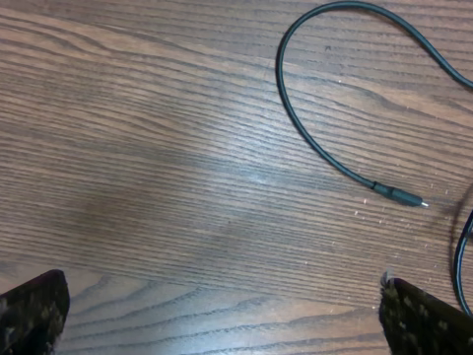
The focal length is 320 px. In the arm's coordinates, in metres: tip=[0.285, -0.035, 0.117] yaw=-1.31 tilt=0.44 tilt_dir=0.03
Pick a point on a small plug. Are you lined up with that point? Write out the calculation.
Small plug: at (391, 192)
Spot straight below the gripper: (208, 222)
Offset right in the picture ≈ 0.129 m
Offset up in the picture ≈ 0.021 m
Picture right, in the arm's axes = (cos(yaw), sin(yaw)) = (cos(-1.31), sin(-1.31)) = (0.258, -0.966)
Picture up, in the arm's axes = (-sin(yaw), cos(yaw)) = (0.966, 0.258)
Move = offset right * picture right + offset up * picture up = 0.129 * (0.258, -0.966) + 0.021 * (0.966, 0.258) = (0.054, -0.119) m
Target = tip + move = (0.285, -0.035) + (0.054, -0.119) = (0.339, -0.154) m
Length of the move = sqrt(0.054^2 + (-0.119)^2) = 0.131 m
Lined up (within 0.02 m)? 0.131 >= 0.02, so no
